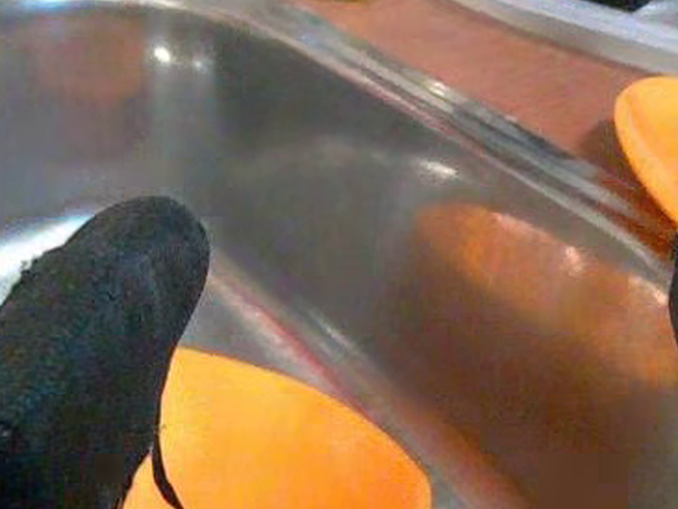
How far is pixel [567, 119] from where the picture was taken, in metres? around 0.335 m
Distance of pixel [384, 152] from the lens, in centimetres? around 32.2 cm
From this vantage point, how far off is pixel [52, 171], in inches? around 15.0 in
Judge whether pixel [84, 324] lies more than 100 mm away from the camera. no
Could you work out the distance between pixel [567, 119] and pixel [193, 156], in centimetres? around 19.1 cm
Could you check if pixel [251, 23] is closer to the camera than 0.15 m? no
